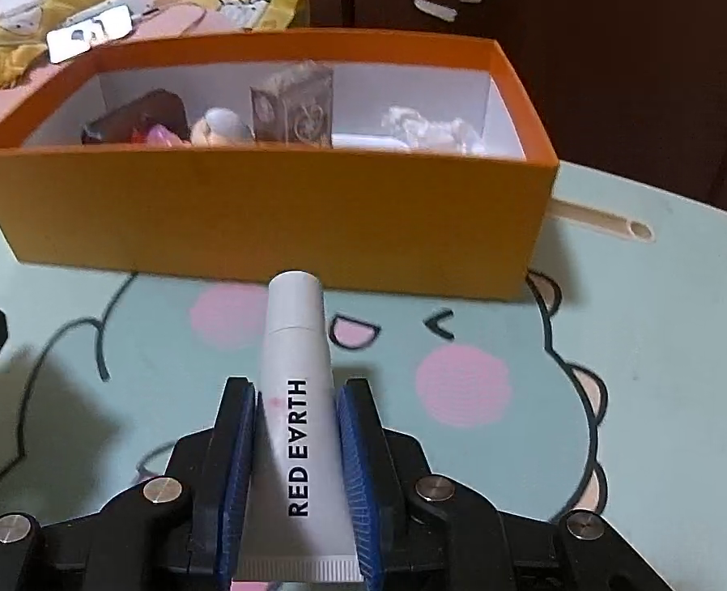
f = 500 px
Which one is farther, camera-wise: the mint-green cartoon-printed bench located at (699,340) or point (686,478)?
The mint-green cartoon-printed bench located at (699,340).
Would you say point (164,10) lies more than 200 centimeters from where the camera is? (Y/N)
N.
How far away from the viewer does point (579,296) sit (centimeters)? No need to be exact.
21 centimeters.
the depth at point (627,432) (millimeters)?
162 millimeters.
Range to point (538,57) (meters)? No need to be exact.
0.67 meters.
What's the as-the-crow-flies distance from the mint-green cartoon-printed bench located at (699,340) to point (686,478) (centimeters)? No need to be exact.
7 centimeters.
